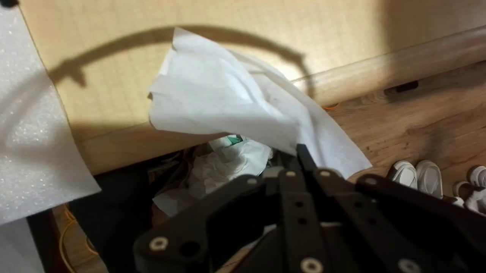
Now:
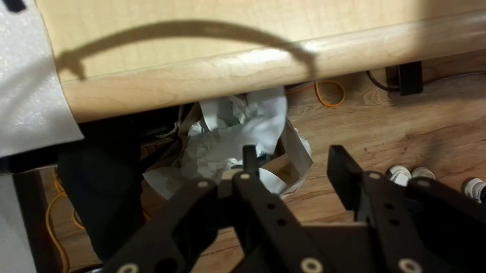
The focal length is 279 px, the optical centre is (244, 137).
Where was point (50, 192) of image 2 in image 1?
[61, 220]
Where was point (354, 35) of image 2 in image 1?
[345, 69]
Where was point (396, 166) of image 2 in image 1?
[400, 162]
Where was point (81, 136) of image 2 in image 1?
[99, 189]
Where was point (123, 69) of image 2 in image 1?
[132, 122]
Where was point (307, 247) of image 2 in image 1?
on the gripper
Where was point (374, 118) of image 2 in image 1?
[373, 117]
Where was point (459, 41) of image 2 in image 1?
[444, 62]
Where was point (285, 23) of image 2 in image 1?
[279, 64]
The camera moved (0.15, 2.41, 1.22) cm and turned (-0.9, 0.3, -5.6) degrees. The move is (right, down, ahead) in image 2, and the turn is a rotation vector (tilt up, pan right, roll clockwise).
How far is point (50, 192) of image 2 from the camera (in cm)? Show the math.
In image 1: (61, 220)
Lens distortion: small
Corrected for the turn = (61, 220) rotated by (0.9, -0.3, 5.6) degrees = (53, 197)
Disparity in y = 197 - 192 = 5 px, too small to triangulate
Estimated depth ≈ 91.8 cm
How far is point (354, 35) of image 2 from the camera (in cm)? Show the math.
In image 1: (345, 69)
Lens distortion: small
Corrected for the turn = (345, 69) rotated by (0.9, -0.3, 5.6) degrees = (350, 75)
Disparity in y = 75 - 35 = 40 px
Pixels from centre = 75 - 137 = -62 px
Depth = (focal length × move down - pixels from centre × move ahead) / disparity = (279 × 2.41 - (-62) × 1.22) / 40 = (672.39 - (-75.64)) / 40 = 748.03 / 40 = 18.7 cm
